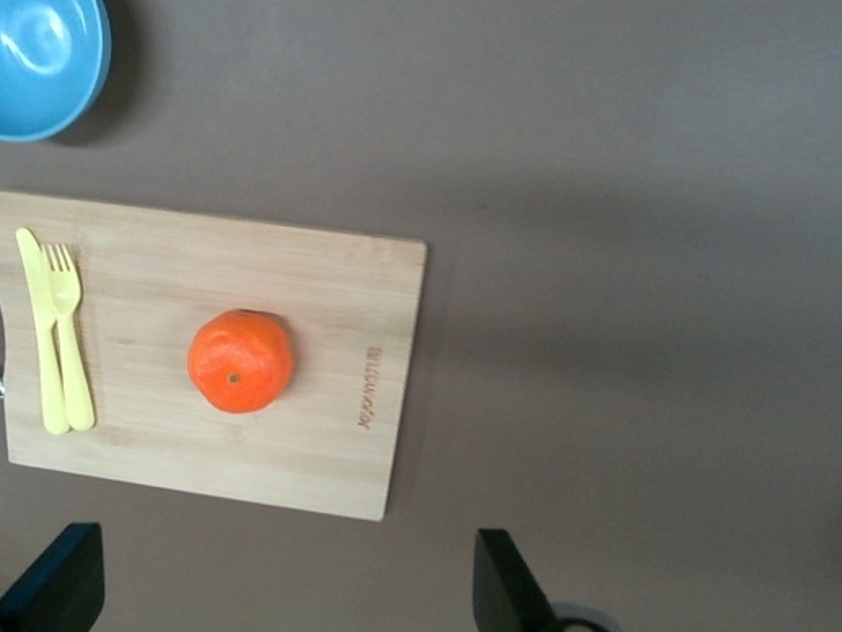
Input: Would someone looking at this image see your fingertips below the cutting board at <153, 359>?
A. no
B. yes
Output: B
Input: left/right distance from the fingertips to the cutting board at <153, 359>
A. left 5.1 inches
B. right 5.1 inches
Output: A
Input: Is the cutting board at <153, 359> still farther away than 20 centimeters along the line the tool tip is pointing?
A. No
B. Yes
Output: B
